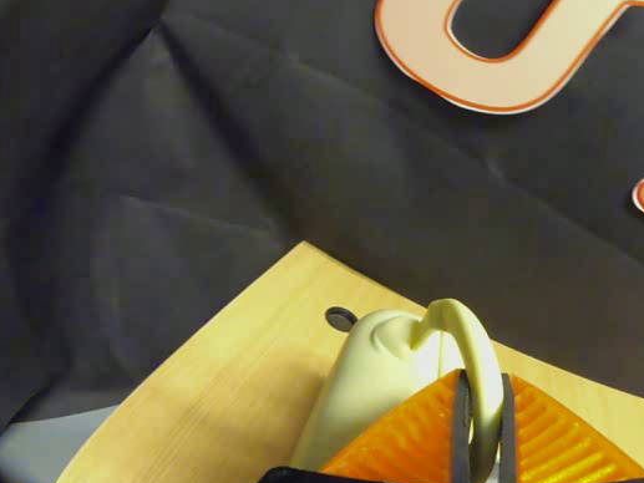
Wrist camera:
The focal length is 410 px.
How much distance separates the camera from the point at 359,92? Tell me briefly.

Roughly 53.2 cm from the viewpoint.

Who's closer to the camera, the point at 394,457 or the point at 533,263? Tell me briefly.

The point at 394,457.

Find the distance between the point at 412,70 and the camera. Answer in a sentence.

It's about 47.8 cm away.

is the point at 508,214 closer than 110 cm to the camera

Yes.

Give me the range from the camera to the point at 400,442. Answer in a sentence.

I'd say 10.0 cm.

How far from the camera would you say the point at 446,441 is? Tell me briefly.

9.5 cm or so.

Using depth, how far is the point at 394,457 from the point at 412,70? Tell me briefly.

Approximately 51.2 cm.

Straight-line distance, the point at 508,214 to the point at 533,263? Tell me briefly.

10.6 cm or so.

